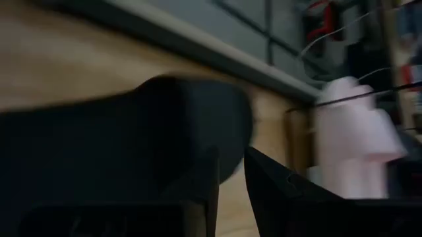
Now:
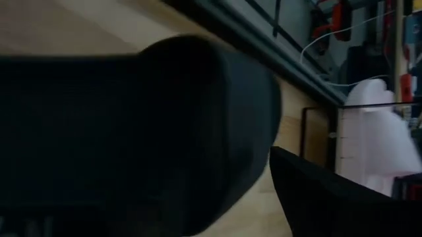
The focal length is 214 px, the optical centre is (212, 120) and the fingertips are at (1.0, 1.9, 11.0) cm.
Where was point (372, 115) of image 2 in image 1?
[341, 109]
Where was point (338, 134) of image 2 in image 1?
[315, 129]
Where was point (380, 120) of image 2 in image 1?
[348, 113]
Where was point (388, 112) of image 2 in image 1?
[355, 104]
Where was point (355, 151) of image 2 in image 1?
[331, 142]
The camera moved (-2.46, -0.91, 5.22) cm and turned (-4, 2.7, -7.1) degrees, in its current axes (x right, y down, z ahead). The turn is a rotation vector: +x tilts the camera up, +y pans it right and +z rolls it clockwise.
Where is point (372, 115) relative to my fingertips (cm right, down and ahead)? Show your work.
In image 1: (341, 109)
Lens distortion: small
Without the rotation = (341, 109) rotated by (4, -2.7, 7.1) degrees = (329, 110)
Disparity in x = 329 - 372 = -43 px
Pixels from centre = 329 - 212 = 117 px
Depth = (focal length * move right - pixels from centre * move ahead) / disparity = (214 * (-2.46) - 117 * 5.22) / (-43) = (-526.44 - 610.74) / (-43) = -1137.18 / (-43) = 26.4 cm
Right of the camera ≈ 20.0 cm
Down from the camera ≈ -0.6 cm
From the fingertips = (right, down, depth) - fingertips = (20.0, -0.6, 26.4) - (1.0, 1.9, 11.0) = (19.0, -2.5, 15.4) cm
Between the fingers? no
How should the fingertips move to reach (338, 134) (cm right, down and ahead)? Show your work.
In image 1: (315, 129)
Lens distortion: small
Without the rotation = (315, 129) rotated by (4, -2.7, 7.1) degrees = (302, 126)
Disparity in x = 302 - 338 = -36 px
Pixels from centre = 302 - 212 = 90 px
Depth = (focal length * move right - pixels from centre * move ahead) / disparity = (214 * (-2.46) - 90 * 5.22) / (-36) = (-526.44 - 469.8) / (-36) = -996.24 / (-36) = 27.7 cm
Right of the camera ≈ 16.5 cm
Down from the camera ≈ 1.8 cm
From the fingertips = (right, down, depth) - fingertips = (16.5, 1.8, 27.7) - (1.0, 1.9, 11.0) = (15.5, -0.1, 16.7) cm
Between the fingers? no
